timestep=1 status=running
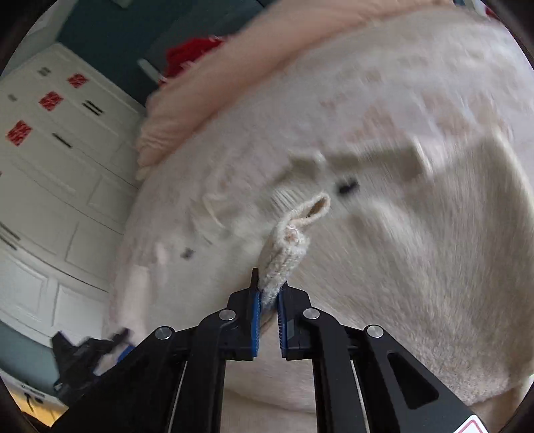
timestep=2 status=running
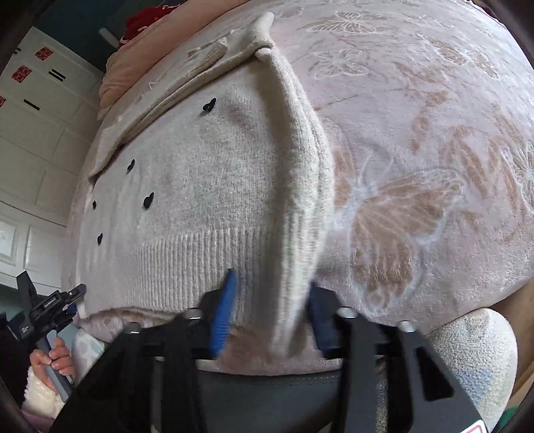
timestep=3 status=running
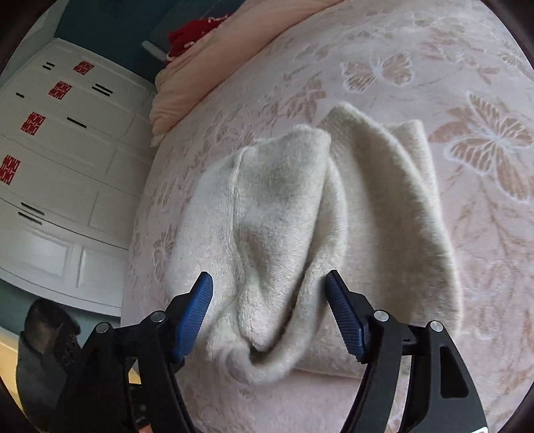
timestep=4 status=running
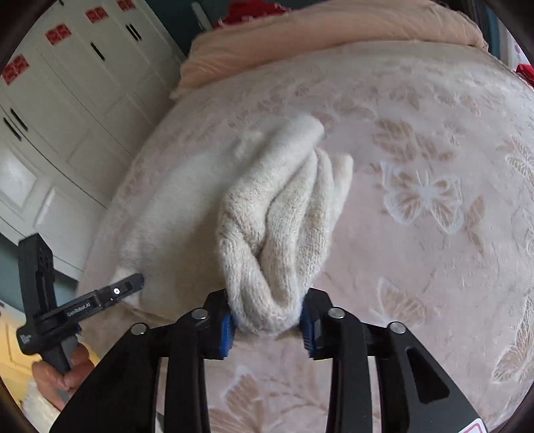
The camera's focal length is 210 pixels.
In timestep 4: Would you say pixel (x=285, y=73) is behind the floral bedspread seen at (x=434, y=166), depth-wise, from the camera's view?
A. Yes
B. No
A
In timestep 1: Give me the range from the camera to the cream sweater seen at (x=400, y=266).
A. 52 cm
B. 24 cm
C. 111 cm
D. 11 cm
D
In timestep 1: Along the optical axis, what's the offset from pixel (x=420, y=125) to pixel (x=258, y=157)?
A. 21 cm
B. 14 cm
B
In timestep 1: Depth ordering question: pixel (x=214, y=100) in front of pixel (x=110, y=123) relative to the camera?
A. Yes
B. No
A
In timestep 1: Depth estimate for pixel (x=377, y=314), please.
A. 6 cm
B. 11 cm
B
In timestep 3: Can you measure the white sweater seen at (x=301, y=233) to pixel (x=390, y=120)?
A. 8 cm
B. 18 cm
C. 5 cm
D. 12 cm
B
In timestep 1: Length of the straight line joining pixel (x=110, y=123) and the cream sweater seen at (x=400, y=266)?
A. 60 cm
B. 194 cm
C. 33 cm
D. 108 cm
B
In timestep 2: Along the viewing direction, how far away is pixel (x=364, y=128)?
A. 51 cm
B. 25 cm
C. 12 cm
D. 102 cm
C
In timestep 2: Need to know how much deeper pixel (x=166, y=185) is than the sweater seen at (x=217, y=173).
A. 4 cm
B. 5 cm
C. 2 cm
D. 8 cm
A
